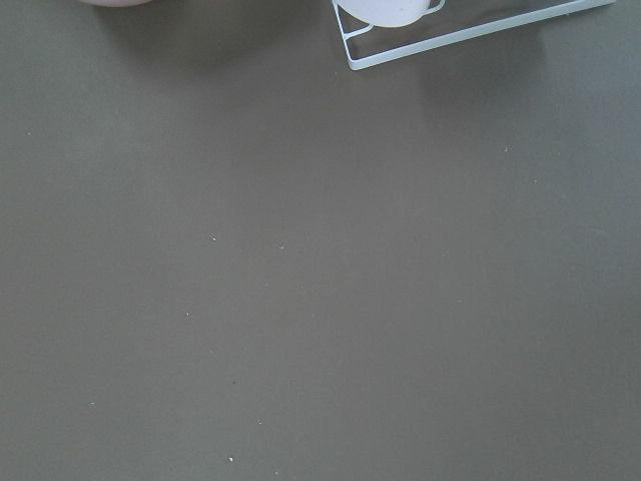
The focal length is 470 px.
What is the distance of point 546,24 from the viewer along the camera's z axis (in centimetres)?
38.5

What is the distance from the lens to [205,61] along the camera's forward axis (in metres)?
0.414

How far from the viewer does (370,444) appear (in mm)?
357

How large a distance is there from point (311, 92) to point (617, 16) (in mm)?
258

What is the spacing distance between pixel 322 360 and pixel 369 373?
3.8cm

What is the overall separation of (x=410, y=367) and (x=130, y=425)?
0.758ft

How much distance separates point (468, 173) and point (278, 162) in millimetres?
156

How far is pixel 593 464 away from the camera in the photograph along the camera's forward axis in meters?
0.338

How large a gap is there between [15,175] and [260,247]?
23.8cm

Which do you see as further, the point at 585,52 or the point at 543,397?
the point at 585,52

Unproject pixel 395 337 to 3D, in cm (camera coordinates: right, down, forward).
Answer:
(5.8, 7.4, 36.6)

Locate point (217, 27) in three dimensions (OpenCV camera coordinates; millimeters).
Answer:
(-92, -193, 417)

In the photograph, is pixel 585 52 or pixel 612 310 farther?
pixel 585 52

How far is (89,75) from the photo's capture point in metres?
0.426

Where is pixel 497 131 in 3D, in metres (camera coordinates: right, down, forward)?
(0.143, -0.090, 0.378)

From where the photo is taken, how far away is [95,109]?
420mm

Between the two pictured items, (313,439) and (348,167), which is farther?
(348,167)

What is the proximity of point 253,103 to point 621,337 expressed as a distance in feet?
1.136

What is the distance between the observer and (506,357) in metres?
0.354

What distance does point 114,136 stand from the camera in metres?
0.415

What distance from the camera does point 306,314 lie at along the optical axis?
1.232 feet
